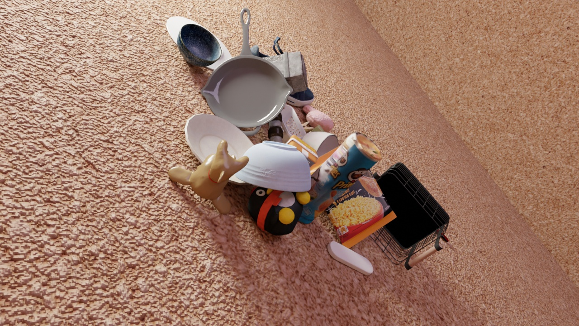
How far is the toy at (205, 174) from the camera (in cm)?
73.7
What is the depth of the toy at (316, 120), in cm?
129.2
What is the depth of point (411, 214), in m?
1.020
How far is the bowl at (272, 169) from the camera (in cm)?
80.0
